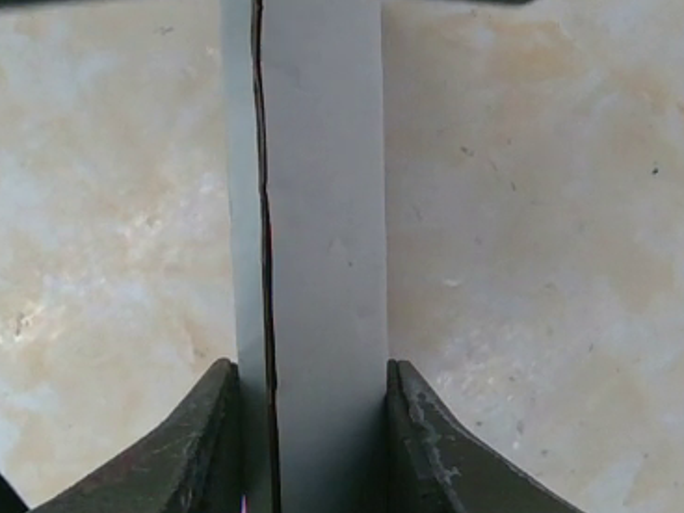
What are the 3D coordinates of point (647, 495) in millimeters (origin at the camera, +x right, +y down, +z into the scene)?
(82, 64, 215)

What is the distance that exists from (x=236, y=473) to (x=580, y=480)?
5.47 inches

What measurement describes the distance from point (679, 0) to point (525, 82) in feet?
0.140

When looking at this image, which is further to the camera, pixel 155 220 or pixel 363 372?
pixel 155 220

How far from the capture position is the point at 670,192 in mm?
205

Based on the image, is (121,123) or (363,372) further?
(121,123)

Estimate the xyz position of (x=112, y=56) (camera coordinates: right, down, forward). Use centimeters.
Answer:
(-5.7, -5.0, 20.1)

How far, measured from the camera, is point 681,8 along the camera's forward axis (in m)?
0.199

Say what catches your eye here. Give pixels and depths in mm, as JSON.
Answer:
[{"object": "paper box", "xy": [324, 222], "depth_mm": 129}]

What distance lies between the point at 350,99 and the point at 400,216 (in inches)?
2.96

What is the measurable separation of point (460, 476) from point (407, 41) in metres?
0.135

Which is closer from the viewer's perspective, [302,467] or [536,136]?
[302,467]

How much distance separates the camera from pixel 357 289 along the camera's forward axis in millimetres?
133

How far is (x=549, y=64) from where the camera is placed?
7.90 inches

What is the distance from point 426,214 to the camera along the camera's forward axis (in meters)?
0.205

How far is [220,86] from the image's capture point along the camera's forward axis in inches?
7.93

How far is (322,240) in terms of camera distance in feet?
0.423

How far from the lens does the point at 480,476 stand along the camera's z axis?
0.090 metres
